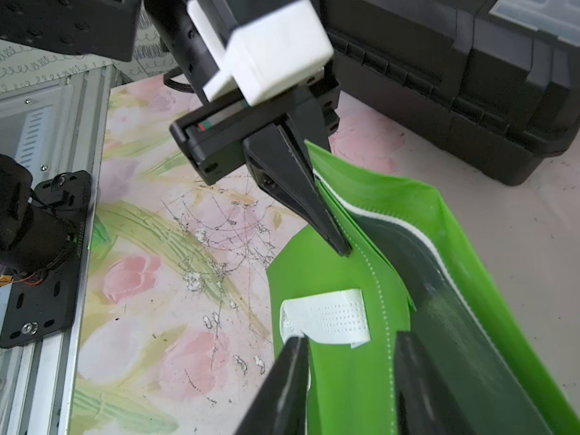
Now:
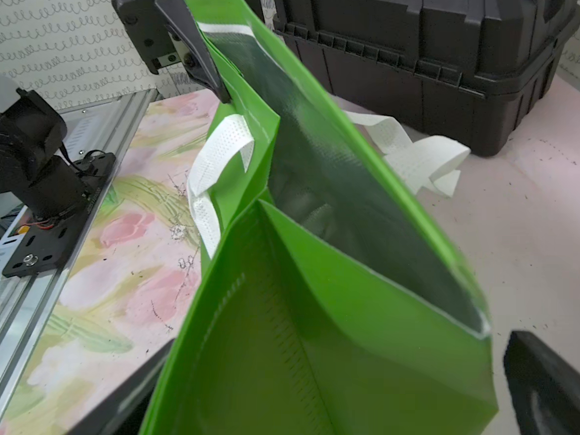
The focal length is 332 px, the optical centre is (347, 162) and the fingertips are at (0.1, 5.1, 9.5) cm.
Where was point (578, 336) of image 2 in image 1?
out of view
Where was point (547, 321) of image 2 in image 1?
[574, 379]
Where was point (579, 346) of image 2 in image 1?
out of view
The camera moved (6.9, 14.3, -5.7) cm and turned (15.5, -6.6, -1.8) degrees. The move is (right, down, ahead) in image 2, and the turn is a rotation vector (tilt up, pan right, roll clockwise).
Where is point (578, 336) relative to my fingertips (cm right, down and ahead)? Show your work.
In image 1: out of view, so can't triangulate
Estimated depth ≈ 26.5 cm
Right of the camera ≈ 18.5 cm
Down from the camera ≈ 13.0 cm
Offset = (right, down, depth) − fingertips = (18.5, 13.0, 26.5) − (0.1, 5.1, 9.5) = (18.4, 7.9, 17.0) cm
If I closed now, would that point be between the fingertips? no
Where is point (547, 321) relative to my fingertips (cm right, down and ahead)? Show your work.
In image 1: (574, 379)
Lens distortion: small
Without the rotation = (574, 379) rotated by (-15.5, 6.6, 1.8) degrees = (705, 591)
Parallax in y = 591 − 321 = 270 px
Pixels from centre = 591 − 162 = 429 px
Depth = (focal length × move down − pixels from centre × move ahead) / parallax = (332 × 14.3 − 429 × (-5.7)) / 270 = (4747.6 − (-2445.3)) / 270 = 7192.9 / 270 = 26.6 cm
Right of the camera ≈ 16.0 cm
Down from the camera ≈ 12.0 cm
Offset = (right, down, depth) − fingertips = (16.0, 12.0, 26.6) − (0.1, 5.1, 9.5) = (15.9, 6.9, 17.1) cm
If I closed now, would that point be between the fingertips? no
